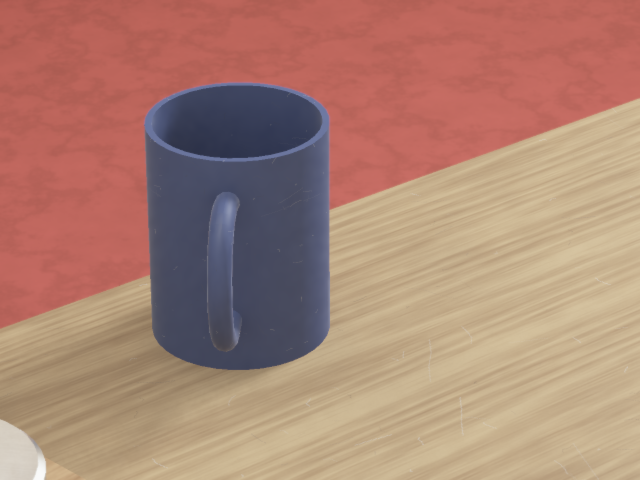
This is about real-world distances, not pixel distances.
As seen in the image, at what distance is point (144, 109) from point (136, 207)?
26.3 centimetres

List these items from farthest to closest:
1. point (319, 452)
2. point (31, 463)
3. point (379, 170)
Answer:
1. point (379, 170)
2. point (319, 452)
3. point (31, 463)

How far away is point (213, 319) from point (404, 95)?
2144mm

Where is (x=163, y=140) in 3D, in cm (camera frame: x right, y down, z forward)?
(-6.6, -4.2, 105.6)

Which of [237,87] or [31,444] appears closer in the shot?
[31,444]

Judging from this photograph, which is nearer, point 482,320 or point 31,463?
point 31,463

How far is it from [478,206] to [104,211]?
5.581ft

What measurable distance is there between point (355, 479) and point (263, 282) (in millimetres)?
100

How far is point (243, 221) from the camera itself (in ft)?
3.327

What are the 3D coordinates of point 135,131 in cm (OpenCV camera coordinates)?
(-22.3, -13.1, 303.4)

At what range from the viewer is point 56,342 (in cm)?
106.7

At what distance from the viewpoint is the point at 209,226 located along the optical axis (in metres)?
0.992

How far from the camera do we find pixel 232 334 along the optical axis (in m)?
1.004

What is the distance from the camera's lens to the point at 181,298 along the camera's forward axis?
40.95 inches

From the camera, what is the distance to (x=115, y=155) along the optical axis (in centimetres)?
297.6

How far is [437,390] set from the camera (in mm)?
1032

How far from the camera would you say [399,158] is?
2967mm
